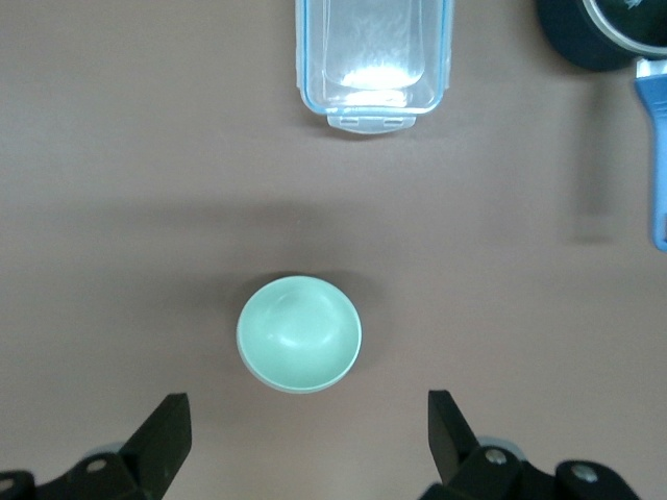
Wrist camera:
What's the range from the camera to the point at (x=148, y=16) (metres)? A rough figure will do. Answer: 0.41
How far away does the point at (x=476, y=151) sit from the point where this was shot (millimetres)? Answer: 438
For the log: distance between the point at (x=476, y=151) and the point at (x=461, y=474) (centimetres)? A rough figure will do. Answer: 40
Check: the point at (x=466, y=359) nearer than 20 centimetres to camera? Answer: nope
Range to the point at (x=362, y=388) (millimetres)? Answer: 496
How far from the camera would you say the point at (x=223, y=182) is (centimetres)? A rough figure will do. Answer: 45
